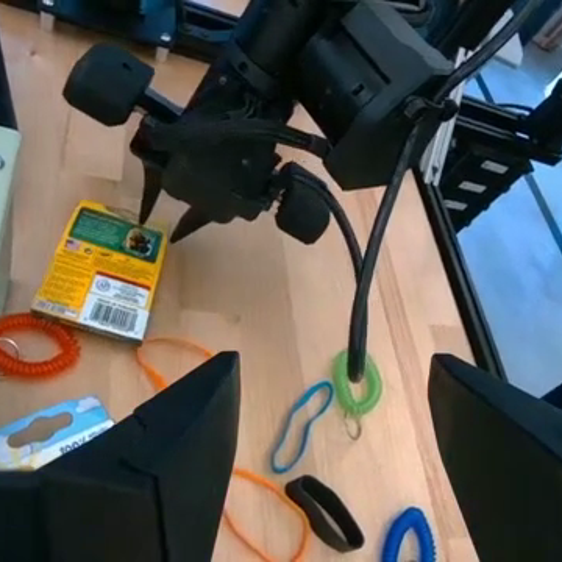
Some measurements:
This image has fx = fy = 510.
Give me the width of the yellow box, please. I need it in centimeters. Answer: Maybe 6.9 cm.
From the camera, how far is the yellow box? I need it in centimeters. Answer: Close to 34.3 cm.
